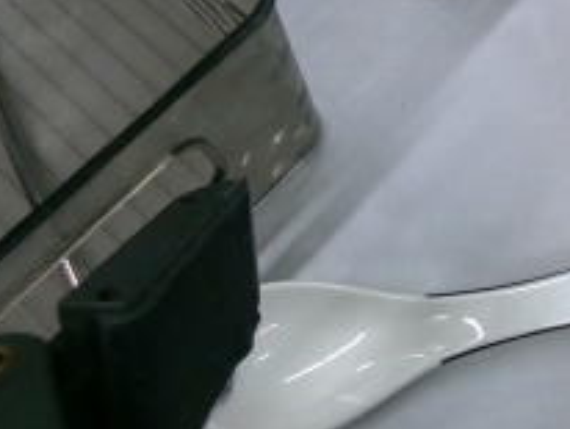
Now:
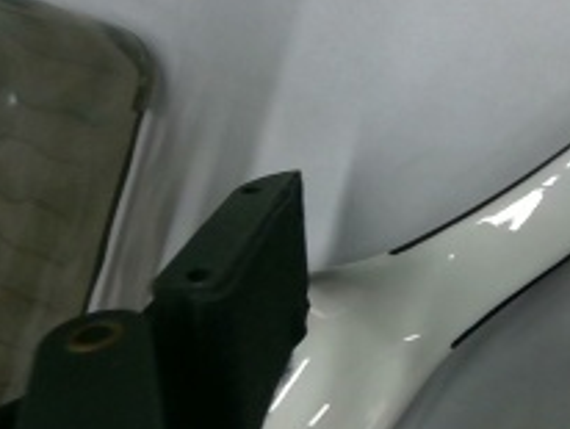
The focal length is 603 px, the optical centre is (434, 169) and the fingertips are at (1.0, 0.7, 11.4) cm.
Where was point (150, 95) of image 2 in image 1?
[310, 151]
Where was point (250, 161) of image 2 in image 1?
[350, 214]
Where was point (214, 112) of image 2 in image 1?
[341, 175]
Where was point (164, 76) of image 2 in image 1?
[322, 143]
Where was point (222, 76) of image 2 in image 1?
[356, 156]
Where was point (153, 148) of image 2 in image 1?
[293, 180]
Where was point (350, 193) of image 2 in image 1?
[406, 255]
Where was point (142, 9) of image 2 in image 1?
[325, 101]
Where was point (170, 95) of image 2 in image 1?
[319, 155]
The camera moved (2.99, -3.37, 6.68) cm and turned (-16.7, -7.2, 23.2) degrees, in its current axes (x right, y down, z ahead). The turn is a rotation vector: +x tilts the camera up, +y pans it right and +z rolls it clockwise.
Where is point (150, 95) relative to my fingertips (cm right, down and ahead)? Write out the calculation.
Same point in image 1: (310, 151)
Lens distortion: small
With the camera's turn undone = (310, 151) rotated by (16.7, 7.2, -23.2) degrees = (350, 13)
Shift in x = 350 - 150 = 200 px
Pixels from centre = 350 - 434 = -84 px
Depth = (focal length * move right - pixels from centre * move ahead) / shift = (603 * 2.99 - (-84) * 6.68) / 200 = (1802.97 - (-561.12)) / 200 = 2364.09 / 200 = 11.8 cm
Right of the camera = (x - centre x) * depth / focal length = (150 - 434) * 11.8 / 603 = -5.6 cm
Down from the camera = (y - centre y) * depth / focal length = (95 - 169) * 11.8 / 603 = -1.4 cm
Offset = (right, down, depth) - fingertips = (-5.6, -1.4, 11.8) - (1.0, 0.7, 11.4) = (-6.6, -2.1, 0.4) cm
If I closed now, would that point be between the fingertips? no
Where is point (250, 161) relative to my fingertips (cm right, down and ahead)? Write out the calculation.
Same point in image 1: (350, 214)
Lens distortion: small
With the camera's turn undone = (350, 214) rotated by (16.7, 7.2, -23.2) degrees = (413, 56)
Shift in x = 413 - 250 = 163 px
Pixels from centre = 413 - 434 = -21 px
Depth = (focal length * move right - pixels from centre * move ahead) / shift = (603 * 2.99 - (-21) * 6.68) / 163 = (1802.97 - (-140.28)) / 163 = 1943.25 / 163 = 11.9 cm
Right of the camera = (x - centre x) * depth / focal length = (250 - 434) * 11.9 / 603 = -3.6 cm
Down from the camera = (y - centre y) * depth / focal length = (161 - 169) * 11.9 / 603 = -0.2 cm
Offset = (right, down, depth) - fingertips = (-3.6, -0.2, 11.9) - (1.0, 0.7, 11.4) = (-4.6, -0.9, 0.5) cm
If I closed now, would that point be between the fingertips? maybe
